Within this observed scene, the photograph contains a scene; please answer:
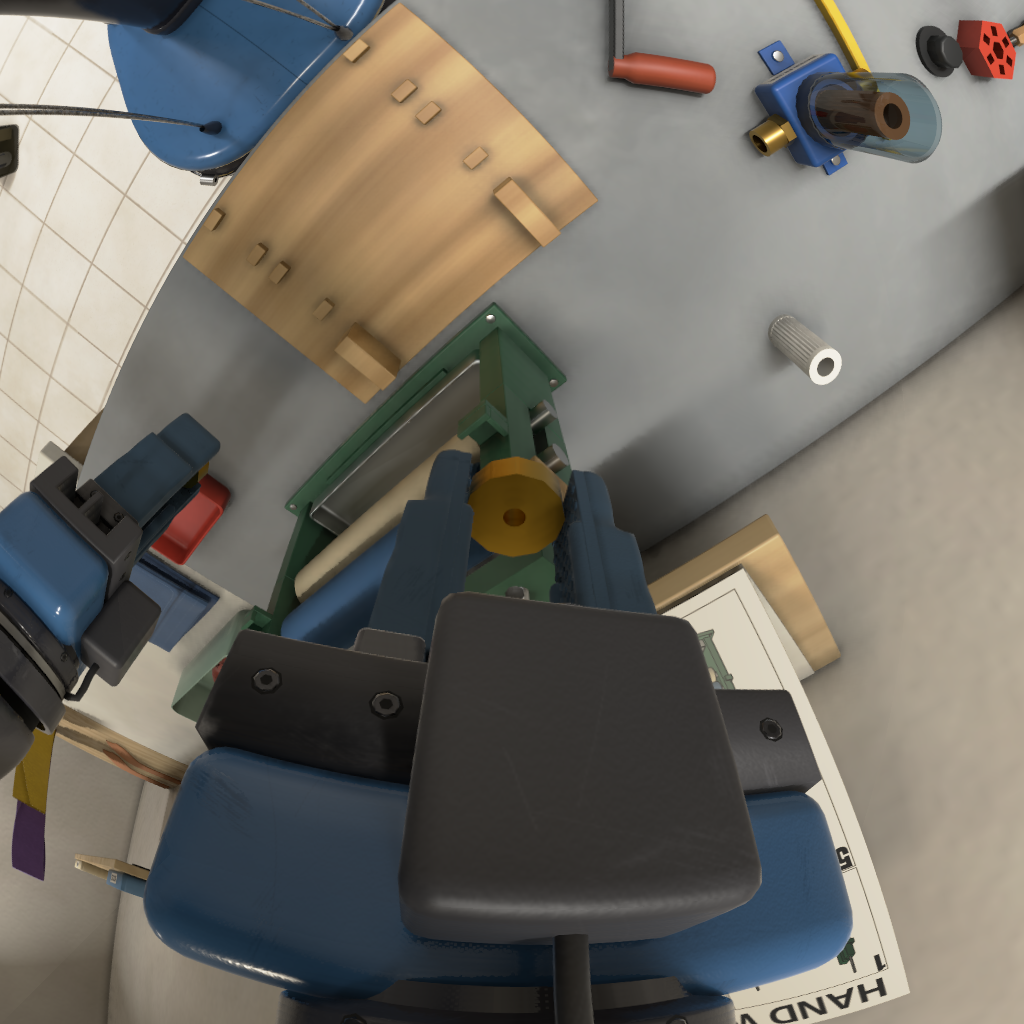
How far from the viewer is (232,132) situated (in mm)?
614

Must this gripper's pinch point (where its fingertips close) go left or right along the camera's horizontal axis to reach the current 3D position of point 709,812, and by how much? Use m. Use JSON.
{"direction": "right", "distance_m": 0.017}

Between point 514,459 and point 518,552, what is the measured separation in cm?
2.9

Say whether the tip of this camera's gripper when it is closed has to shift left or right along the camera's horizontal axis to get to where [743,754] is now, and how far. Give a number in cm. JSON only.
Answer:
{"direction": "right", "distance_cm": 3.5}

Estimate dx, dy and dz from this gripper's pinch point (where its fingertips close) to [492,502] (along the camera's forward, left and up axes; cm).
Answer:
(-1.2, 0.6, -0.2)

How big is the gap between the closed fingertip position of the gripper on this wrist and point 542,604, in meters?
0.103

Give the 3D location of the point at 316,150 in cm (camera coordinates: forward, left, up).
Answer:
(27.0, 13.6, 25.1)

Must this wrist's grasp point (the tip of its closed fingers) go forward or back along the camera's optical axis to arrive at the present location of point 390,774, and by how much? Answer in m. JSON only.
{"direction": "back", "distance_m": 0.102}

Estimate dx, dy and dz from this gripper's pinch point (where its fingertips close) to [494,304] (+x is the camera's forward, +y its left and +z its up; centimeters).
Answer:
(20.0, 1.4, 15.2)

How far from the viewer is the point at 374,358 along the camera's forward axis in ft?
1.159

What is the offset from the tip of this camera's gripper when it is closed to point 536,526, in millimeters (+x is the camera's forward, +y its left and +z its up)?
(-7, -7, -9)

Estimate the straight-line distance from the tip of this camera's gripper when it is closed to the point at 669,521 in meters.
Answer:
0.411

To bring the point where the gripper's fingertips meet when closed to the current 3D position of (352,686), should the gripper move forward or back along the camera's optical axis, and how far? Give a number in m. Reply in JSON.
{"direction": "back", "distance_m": 0.092}

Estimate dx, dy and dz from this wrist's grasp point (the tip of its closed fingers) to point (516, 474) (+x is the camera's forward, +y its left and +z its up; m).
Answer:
(-0.017, 0.000, 0.006)

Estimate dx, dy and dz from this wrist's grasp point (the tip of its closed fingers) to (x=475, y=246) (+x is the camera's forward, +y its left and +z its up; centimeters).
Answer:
(17.2, 2.7, 18.8)

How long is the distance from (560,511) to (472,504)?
0.085 ft

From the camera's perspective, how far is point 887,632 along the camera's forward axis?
12.72 inches

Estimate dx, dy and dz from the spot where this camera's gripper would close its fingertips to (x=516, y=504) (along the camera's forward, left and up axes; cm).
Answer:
(-1.2, 0.0, -0.2)

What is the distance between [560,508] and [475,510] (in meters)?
0.025

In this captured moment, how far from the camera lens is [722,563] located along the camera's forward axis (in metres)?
0.252
